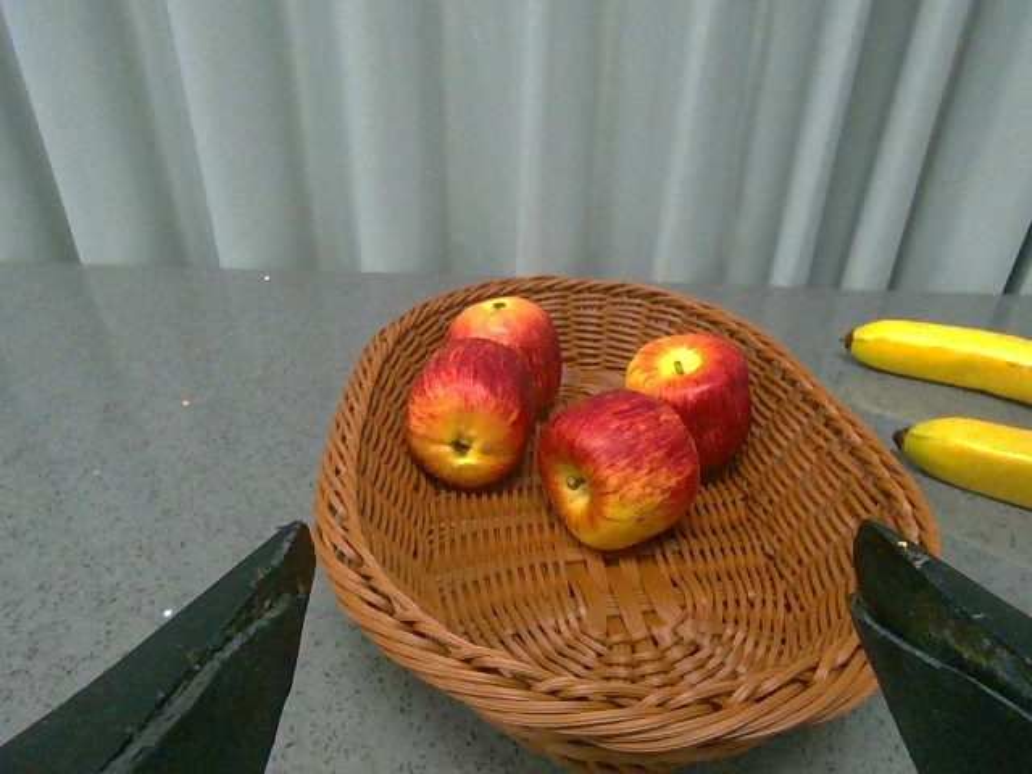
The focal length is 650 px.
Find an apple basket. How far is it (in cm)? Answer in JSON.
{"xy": [686, 645], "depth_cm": 24.8}
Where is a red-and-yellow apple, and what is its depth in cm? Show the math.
Location: (697, 371)
Endpoints: (657, 340), (747, 436)
Span in the image = √((747 − 657)² + (436 − 340)²) = 132 px
True span ≈ 6.7 cm
Depth = focal length × true span ÷ span in the image = 650 × 6.7 ÷ 132 = 33.0 cm
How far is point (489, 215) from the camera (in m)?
0.655
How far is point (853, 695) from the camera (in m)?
0.169
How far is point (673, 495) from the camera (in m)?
0.269
